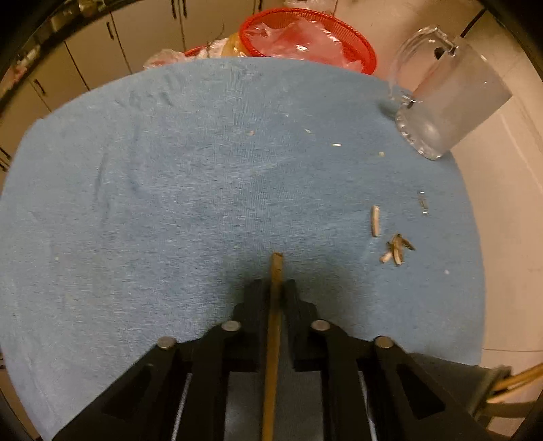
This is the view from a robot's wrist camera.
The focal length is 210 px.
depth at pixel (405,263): 14.4 centimetres
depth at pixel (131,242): 12.0 centimetres
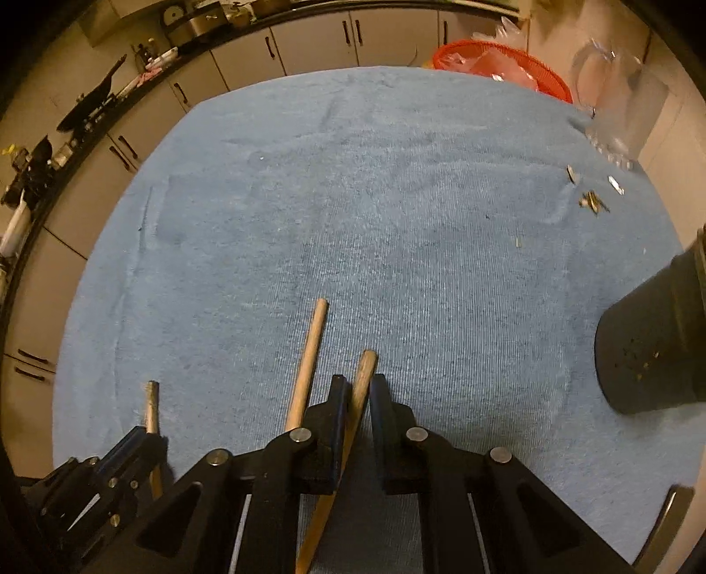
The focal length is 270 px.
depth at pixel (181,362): 13.9 centimetres
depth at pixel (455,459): 6.6 centimetres
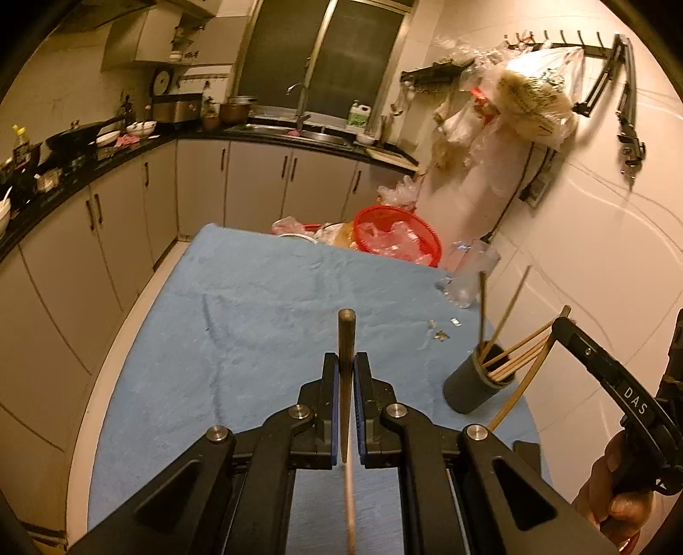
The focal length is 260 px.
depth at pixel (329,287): 49.7 centimetres
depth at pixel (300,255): 54.7 centimetres
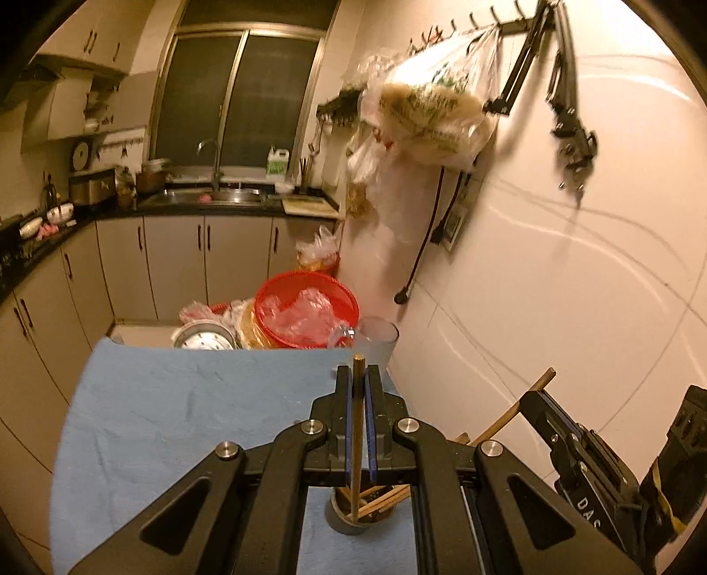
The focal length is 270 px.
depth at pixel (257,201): 132.9 centimetres
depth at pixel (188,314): 81.5 centimetres
